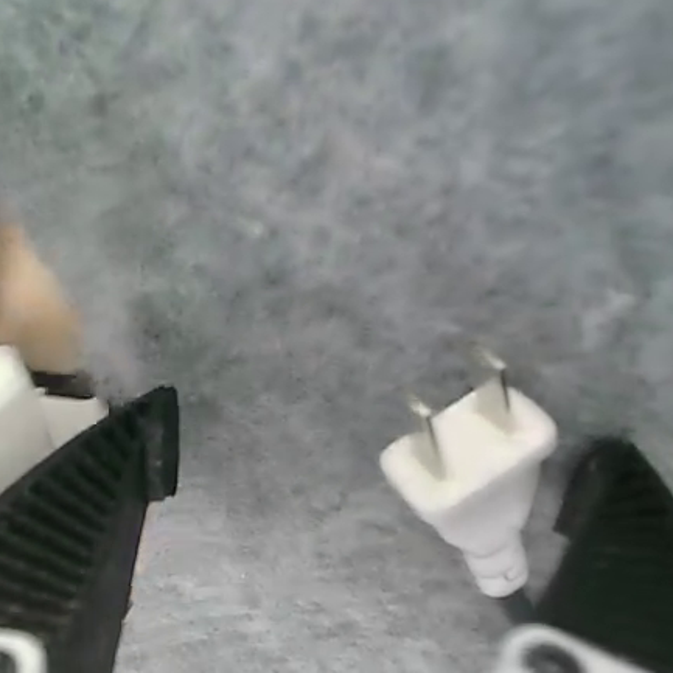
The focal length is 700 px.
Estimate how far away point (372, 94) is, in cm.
9.8
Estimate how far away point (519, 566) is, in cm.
12.0
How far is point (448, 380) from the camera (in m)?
0.112
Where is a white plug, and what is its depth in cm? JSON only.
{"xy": [463, 471], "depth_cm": 11.0}
